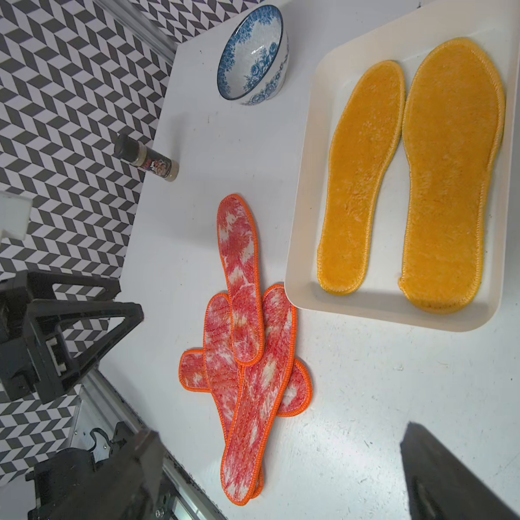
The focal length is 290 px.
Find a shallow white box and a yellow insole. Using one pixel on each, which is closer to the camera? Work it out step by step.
Shallow white box: at (486, 20), depth: about 25.5 cm
Yellow insole: at (367, 132), depth: about 30.7 cm
Compare the depths: 25.5 < 30.7
Answer: shallow white box
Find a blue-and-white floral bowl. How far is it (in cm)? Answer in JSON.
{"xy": [255, 55], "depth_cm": 43.0}
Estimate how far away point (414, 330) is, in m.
0.263
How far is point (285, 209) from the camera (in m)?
0.372
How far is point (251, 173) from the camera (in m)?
0.421
